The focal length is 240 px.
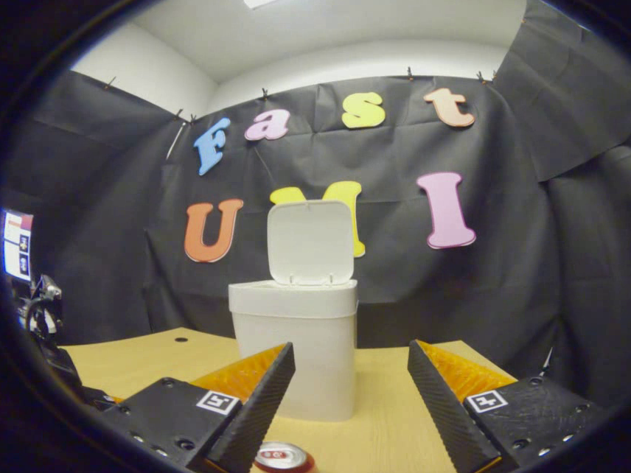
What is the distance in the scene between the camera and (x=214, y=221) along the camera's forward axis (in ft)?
3.27

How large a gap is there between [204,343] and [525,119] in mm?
1616

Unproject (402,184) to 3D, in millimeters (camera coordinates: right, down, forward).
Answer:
(310, -217, 790)

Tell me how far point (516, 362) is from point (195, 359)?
112.4 cm

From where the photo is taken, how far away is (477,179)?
2.165 ft

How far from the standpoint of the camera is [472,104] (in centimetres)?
70.6

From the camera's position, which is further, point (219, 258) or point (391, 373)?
point (219, 258)

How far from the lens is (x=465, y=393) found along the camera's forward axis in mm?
64

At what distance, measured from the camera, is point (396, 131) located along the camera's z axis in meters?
0.85

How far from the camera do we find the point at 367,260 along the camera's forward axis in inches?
30.49

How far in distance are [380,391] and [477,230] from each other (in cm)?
63.3

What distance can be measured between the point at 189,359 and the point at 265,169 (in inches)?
34.86

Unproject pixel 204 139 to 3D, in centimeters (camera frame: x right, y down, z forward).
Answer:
(-67.4, -63.7, 116.1)

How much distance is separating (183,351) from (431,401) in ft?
2.77

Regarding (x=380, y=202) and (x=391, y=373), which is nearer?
(x=391, y=373)

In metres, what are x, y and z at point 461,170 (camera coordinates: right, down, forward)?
(0.508, -0.276, 0.689)

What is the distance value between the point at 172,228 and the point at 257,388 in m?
1.20

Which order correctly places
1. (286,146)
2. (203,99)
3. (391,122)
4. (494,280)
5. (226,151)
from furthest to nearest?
(203,99)
(226,151)
(286,146)
(391,122)
(494,280)

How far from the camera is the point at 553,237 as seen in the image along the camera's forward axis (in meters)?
0.50

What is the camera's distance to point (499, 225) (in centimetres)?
61.7

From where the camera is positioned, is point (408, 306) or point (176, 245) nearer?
point (408, 306)

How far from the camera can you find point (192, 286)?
942 millimetres

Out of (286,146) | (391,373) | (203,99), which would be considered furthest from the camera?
(203,99)
